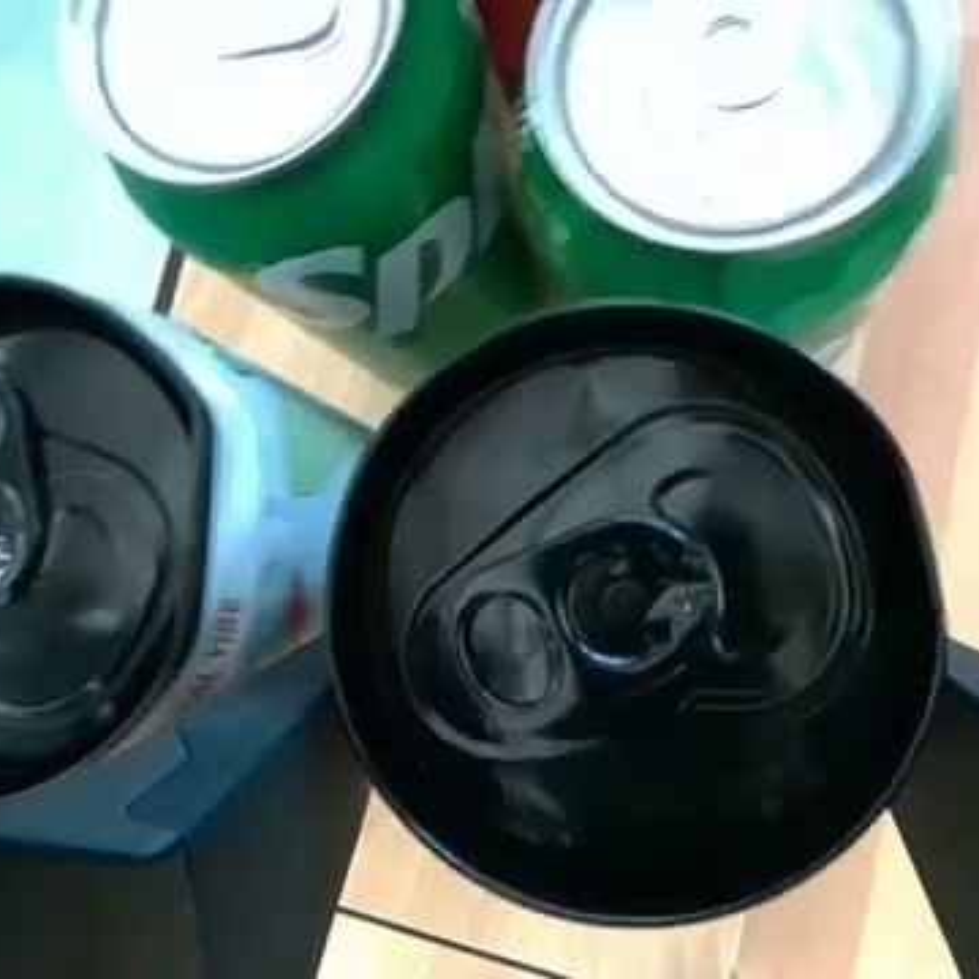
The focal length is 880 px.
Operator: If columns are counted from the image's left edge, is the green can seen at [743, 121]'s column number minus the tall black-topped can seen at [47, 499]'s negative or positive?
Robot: positive
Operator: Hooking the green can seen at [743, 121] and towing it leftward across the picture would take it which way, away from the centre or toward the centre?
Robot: toward the centre
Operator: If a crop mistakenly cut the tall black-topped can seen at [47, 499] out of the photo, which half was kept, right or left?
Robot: right
